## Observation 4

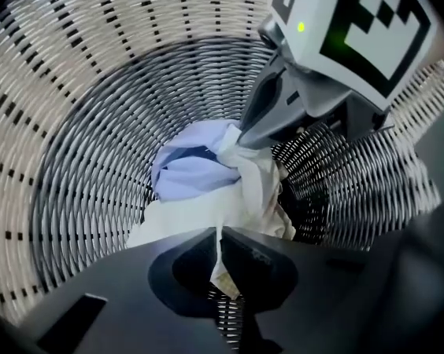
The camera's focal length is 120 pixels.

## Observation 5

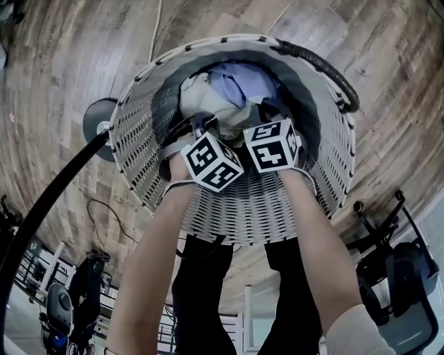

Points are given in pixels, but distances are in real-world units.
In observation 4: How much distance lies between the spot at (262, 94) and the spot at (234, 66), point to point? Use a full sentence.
Taking depth into account, the spot at (262, 94) and the spot at (234, 66) are 3 in apart.
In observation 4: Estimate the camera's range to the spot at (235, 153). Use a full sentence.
The distance from the camera to the spot at (235, 153) is 6 in.
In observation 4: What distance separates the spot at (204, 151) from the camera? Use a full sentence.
In camera coordinates, the spot at (204, 151) has a depth of 6 in.
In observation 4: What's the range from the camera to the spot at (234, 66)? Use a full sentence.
The camera is separated from the spot at (234, 66) by 5 in.
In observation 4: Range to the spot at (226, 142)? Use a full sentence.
The z-distance from the camera to the spot at (226, 142) is 6 in.
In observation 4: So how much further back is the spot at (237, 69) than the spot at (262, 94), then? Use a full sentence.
The additional distance from the camera to the spot at (237, 69), beyond the spot at (262, 94), is 1 in.
